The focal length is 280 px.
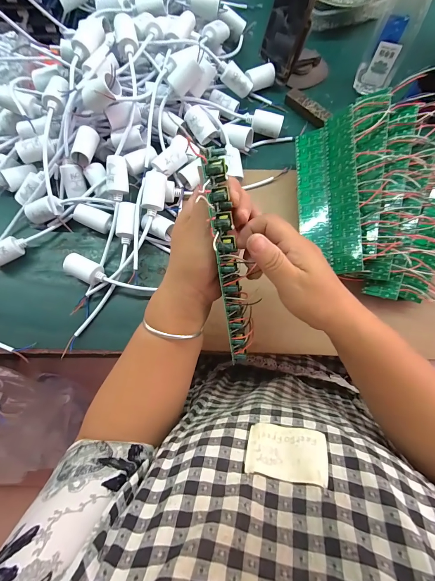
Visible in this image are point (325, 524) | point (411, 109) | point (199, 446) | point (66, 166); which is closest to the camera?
point (325, 524)

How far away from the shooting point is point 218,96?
0.420m

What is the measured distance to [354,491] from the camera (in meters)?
0.186

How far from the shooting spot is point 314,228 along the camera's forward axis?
1.152ft

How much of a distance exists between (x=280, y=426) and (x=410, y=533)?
0.097 meters

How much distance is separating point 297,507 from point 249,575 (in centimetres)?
4.8

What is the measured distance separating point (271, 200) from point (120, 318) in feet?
0.893

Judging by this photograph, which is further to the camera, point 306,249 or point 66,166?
point 66,166

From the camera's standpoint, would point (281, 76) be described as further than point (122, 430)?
Yes

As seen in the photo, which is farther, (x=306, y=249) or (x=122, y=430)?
(x=122, y=430)

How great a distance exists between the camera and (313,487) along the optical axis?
0.192 metres

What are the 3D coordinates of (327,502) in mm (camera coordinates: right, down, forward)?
(72, 138, 182)

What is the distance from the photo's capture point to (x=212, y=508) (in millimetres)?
179

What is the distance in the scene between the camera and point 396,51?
0.381m

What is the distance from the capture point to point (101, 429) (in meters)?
0.285

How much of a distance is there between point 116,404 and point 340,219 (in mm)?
318

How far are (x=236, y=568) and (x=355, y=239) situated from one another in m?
0.303

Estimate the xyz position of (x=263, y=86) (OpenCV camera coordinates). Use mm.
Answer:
(73, -319, 442)

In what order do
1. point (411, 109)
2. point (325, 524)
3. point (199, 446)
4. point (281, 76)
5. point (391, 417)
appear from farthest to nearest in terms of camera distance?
1. point (281, 76)
2. point (411, 109)
3. point (391, 417)
4. point (199, 446)
5. point (325, 524)

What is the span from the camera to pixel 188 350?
28.5cm

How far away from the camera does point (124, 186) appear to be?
0.372m

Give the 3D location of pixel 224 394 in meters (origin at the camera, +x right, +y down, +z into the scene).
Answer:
(0.008, 0.129, 0.348)

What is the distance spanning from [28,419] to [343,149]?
3.062 feet
